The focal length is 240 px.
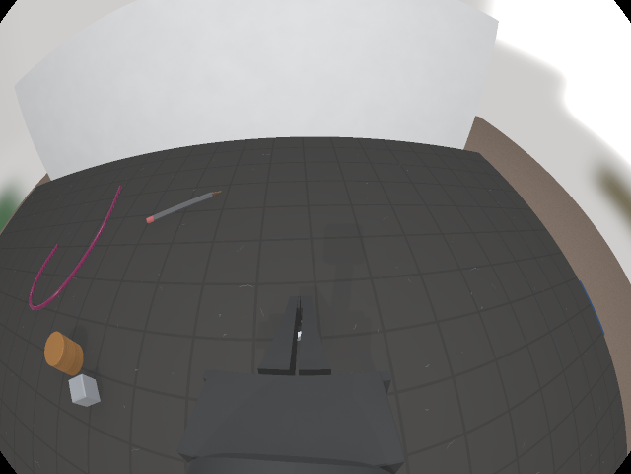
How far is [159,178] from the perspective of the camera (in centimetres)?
34.4

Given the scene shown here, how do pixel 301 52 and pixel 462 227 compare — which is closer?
pixel 462 227

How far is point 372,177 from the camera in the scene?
352 mm

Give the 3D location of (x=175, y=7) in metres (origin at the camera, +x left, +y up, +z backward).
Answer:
(0.276, 0.453, -0.249)

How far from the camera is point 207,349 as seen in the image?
0.564ft

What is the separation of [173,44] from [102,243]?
0.41m

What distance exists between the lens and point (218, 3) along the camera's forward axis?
0.27m

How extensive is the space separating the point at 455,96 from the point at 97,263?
2.522ft

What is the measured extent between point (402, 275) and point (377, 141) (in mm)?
320

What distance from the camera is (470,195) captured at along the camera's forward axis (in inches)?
13.44

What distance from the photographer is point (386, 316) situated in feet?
0.66

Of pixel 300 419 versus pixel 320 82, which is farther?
pixel 320 82

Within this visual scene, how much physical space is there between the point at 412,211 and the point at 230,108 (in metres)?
0.43

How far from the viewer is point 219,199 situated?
30.3 cm

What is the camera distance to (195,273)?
0.22 m

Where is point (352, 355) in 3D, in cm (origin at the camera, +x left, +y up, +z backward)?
(-3.0, -9.7, -17.6)

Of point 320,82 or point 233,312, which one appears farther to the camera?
point 320,82
